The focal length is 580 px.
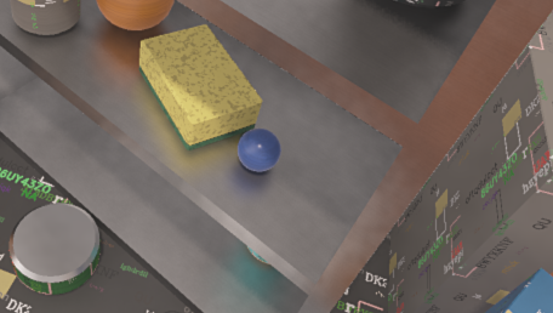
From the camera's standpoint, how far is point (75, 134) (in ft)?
2.087

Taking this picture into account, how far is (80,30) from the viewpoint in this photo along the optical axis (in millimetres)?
500

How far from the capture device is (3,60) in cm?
60.3

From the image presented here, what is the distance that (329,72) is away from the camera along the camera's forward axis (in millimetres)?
287

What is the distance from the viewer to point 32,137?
619mm

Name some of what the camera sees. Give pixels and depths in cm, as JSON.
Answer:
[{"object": "ball", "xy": [258, 149], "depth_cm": 42.7}, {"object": "sponge", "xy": [198, 86], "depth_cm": 44.3}]

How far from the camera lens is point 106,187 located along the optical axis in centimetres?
60.5

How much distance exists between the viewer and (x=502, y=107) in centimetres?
47.9

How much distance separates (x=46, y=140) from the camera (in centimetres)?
62.2
